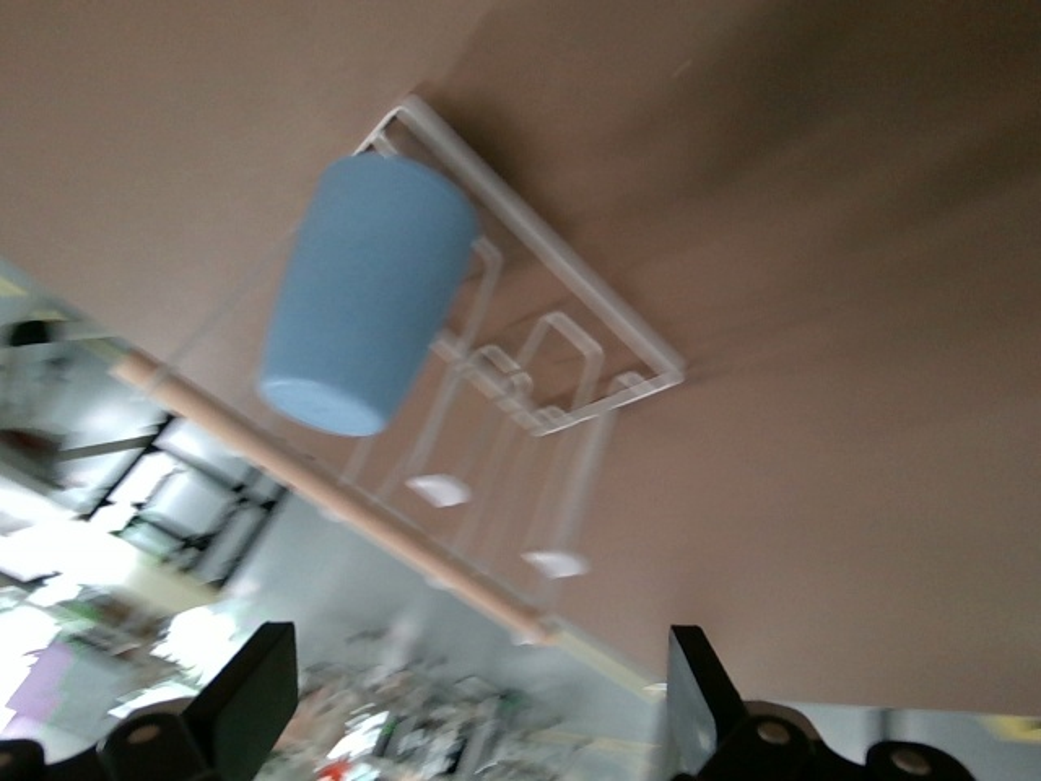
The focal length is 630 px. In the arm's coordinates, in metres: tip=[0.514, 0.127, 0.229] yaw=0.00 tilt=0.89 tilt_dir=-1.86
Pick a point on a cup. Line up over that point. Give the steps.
Cup: pixel (366, 292)
Spot straight below the gripper: (655, 158)
Error right in the image ≈ -0.090 m
Error up in the image ≈ -0.002 m
Image right, in the arm's axes = (cos(yaw), sin(yaw)) = (cos(0.00), sin(0.00)) = (1.000, 0.000)
Image up, in the arm's axes = (-sin(yaw), cos(yaw)) = (0.000, 1.000)
Move = error right × image right + error up × image up = -0.090 × (1.000, 0.000) + (-0.002) × (0.000, 1.000) = (-0.090, -0.002) m
Target = tip + move = (0.514, 0.127) + (-0.090, -0.002) = (0.424, 0.125) m
Length of the move = √((-0.090)² + (-0.002)²) = 0.090 m
Lined up to begin with (within 0.02 m)? 0.090 ≥ 0.02, so no
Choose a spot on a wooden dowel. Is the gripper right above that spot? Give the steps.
Wooden dowel: pixel (326, 485)
Spot straight below the gripper: (655, 158)
Error right in the image ≈ -0.107 m
Error up in the image ≈ -0.085 m
Image right, in the arm's axes = (cos(yaw), sin(yaw)) = (cos(0.00), sin(0.00)) = (1.000, 0.000)
Image up, in the arm's axes = (-sin(yaw), cos(yaw)) = (0.000, 1.000)
Move = error right × image right + error up × image up = -0.107 × (1.000, 0.000) + (-0.085) × (0.000, 1.000) = (-0.107, -0.085) m
Target = tip + move = (0.514, 0.127) + (-0.107, -0.085) = (0.407, 0.042) m
Length of the move = √((-0.107)² + (-0.085)²) = 0.137 m
Lined up (within 0.02 m)? 0.137 ≥ 0.02, so no
